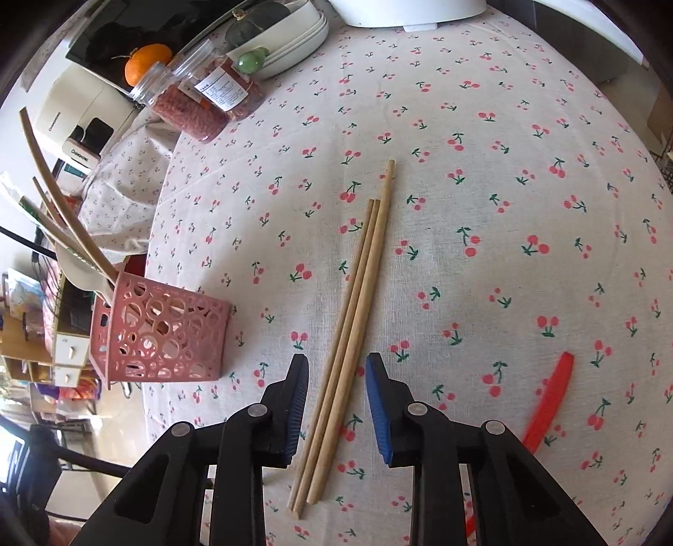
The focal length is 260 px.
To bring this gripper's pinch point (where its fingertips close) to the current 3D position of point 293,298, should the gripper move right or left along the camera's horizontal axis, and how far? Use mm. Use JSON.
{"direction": "left", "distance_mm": 31}

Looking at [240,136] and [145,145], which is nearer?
[240,136]

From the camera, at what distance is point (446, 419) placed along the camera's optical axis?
0.238 ft

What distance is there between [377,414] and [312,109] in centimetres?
25.9

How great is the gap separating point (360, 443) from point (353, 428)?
0.011 m

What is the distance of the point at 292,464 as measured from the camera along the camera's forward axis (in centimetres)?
14.9

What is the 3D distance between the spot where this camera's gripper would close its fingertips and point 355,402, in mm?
29

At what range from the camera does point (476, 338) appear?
12.0cm

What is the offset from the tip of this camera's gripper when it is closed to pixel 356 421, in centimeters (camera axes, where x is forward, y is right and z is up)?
(0.9, 1.0, -3.7)

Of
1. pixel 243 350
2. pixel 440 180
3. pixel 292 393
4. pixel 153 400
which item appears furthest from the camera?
pixel 153 400

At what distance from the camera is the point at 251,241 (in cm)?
20.2

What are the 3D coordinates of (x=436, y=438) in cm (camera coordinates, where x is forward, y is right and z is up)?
(6.5, 2.9, -4.2)

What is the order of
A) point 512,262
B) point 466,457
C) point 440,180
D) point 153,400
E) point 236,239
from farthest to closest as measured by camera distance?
point 153,400
point 236,239
point 440,180
point 512,262
point 466,457

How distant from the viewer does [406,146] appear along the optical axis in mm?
158

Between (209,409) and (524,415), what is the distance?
232mm

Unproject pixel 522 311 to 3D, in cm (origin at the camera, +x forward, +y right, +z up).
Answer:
(11.1, 9.6, -0.8)

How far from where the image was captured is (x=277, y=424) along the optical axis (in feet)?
0.250

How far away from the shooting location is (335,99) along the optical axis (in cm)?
19.7

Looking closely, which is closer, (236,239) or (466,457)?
(466,457)

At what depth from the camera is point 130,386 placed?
900 mm

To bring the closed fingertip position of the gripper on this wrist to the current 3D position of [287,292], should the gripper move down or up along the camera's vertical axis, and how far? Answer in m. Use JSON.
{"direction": "up", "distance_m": 0.039}

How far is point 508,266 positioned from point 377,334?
0.084 metres

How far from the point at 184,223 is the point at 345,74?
0.247 metres

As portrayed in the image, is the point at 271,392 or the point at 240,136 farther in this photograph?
the point at 240,136

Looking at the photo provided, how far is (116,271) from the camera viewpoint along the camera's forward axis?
109 millimetres

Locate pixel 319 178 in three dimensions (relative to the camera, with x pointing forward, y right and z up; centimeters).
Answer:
(18.5, -1.4, 9.0)

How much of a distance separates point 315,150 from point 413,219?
0.110m
